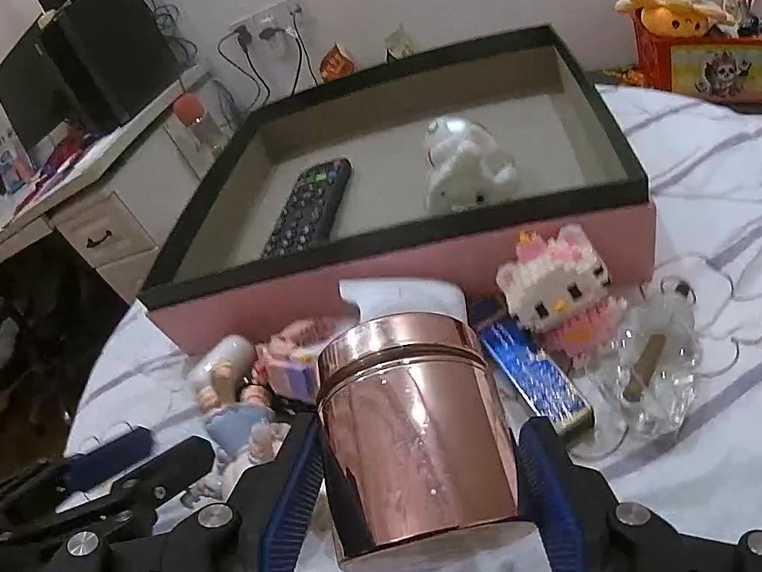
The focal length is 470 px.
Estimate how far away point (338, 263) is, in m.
0.212
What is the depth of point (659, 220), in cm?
22.6
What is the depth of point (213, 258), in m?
0.316
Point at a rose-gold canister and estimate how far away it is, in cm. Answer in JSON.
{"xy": [418, 445], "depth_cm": 8.9}
